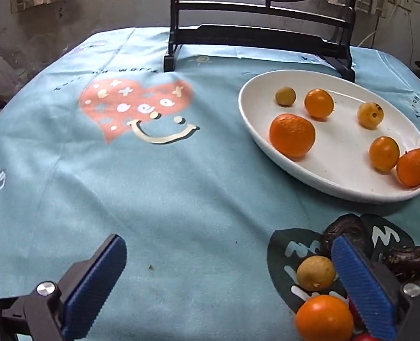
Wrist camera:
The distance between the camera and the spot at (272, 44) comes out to forty-four centimetres.
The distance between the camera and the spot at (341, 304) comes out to thirteen centimetres.
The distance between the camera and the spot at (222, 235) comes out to twenty centimetres.
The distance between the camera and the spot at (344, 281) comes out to nine centimetres.
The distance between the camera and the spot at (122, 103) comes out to thirty-one centimetres.
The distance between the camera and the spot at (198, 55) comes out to forty-five centimetres.
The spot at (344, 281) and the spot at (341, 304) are five centimetres apart.
